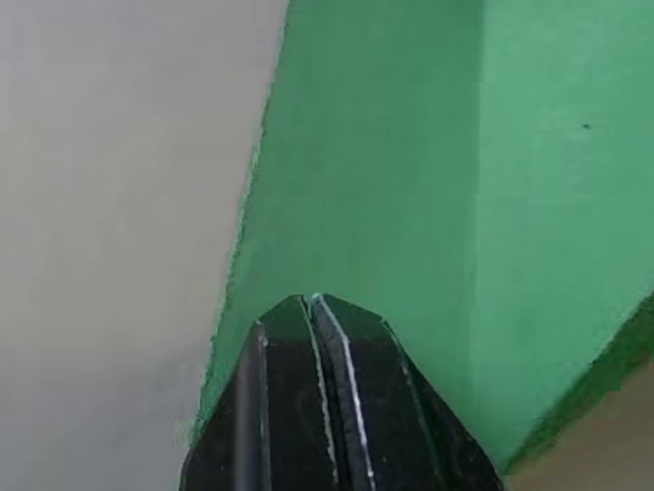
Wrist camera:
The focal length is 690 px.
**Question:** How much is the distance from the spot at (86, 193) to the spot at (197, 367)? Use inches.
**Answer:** 1.5 inches

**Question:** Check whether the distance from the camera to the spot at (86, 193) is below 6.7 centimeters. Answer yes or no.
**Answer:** no

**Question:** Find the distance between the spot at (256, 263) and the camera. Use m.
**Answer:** 0.109 meters

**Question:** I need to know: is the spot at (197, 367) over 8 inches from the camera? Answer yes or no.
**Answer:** no

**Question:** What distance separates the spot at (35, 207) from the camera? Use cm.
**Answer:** 11.6 centimeters

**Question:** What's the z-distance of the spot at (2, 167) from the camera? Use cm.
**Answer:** 12.1 centimeters

